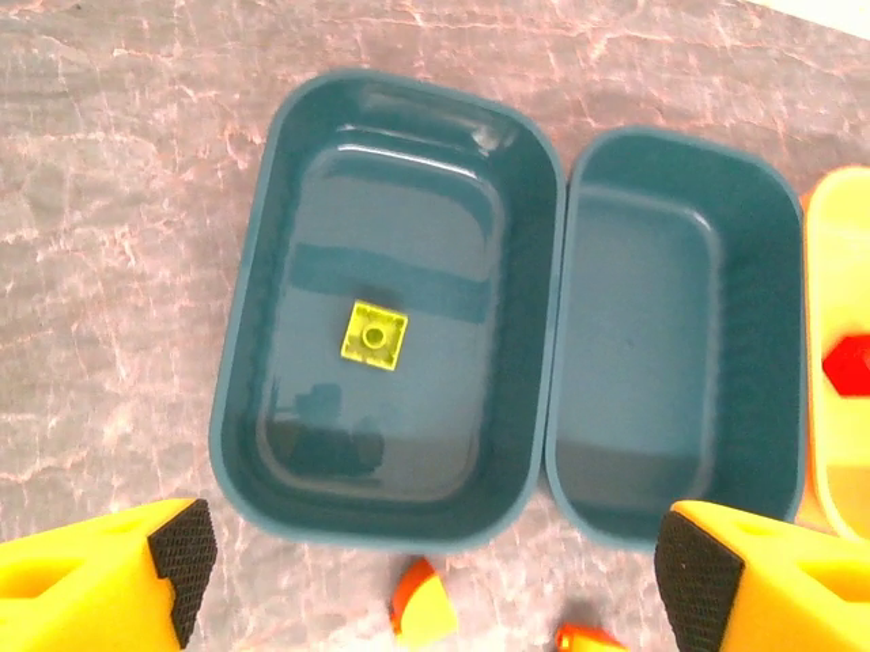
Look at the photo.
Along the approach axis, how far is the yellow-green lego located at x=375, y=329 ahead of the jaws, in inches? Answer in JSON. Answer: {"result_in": 8.4}
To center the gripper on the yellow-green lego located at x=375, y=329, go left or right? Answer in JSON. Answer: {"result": "left"}
